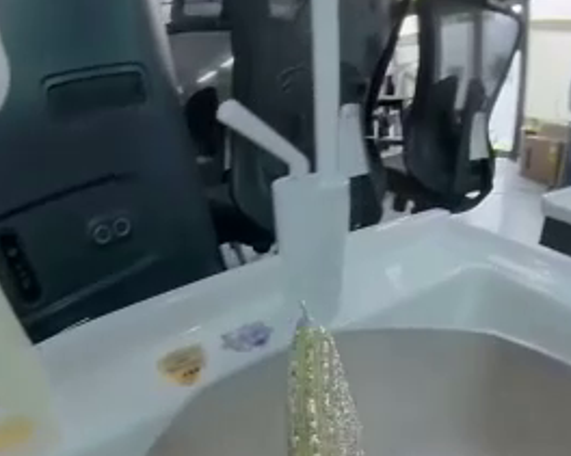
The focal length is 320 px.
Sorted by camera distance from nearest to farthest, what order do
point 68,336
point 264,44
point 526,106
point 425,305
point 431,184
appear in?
point 68,336 → point 425,305 → point 264,44 → point 431,184 → point 526,106

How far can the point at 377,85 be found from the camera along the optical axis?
832 mm

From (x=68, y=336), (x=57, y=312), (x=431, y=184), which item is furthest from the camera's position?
(x=431, y=184)

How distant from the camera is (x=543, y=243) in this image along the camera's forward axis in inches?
24.57

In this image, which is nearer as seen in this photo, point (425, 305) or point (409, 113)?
point (425, 305)

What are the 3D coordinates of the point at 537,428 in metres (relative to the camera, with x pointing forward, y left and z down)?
(0.157, -0.177, 0.128)

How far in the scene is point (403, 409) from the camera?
8.35 inches

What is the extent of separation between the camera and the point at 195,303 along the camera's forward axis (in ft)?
0.931

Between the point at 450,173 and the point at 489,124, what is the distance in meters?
0.275

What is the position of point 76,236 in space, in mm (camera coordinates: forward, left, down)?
(364, 245, -2)

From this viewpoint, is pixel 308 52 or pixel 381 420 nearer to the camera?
pixel 381 420

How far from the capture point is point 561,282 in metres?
0.267

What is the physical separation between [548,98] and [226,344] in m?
5.287

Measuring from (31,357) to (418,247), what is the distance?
15.23 inches

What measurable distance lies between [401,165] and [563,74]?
14.265 feet

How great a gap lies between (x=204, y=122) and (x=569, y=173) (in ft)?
11.461

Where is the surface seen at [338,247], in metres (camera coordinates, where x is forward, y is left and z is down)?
(0.251, -0.040, 0.014)

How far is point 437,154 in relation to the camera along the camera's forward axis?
1032 millimetres

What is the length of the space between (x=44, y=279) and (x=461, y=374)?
44.3cm

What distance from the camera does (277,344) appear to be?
24.1 centimetres

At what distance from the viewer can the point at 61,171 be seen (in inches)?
13.68

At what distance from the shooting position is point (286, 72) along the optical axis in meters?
0.654

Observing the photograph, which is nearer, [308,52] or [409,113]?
[308,52]
